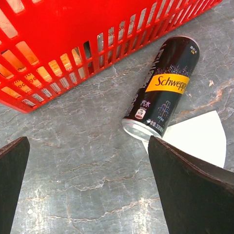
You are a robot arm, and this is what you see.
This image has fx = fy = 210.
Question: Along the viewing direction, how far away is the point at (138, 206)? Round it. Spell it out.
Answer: eleven inches

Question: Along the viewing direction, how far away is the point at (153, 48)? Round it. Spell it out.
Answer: fourteen inches

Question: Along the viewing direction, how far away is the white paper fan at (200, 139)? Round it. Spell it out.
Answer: twelve inches

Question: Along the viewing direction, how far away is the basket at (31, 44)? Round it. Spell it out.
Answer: seven inches

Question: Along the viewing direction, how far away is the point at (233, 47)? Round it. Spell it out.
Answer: fourteen inches

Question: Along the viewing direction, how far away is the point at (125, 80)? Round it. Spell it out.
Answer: thirteen inches

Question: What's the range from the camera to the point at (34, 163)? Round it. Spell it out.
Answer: twelve inches

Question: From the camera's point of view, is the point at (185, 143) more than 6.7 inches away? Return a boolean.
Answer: true

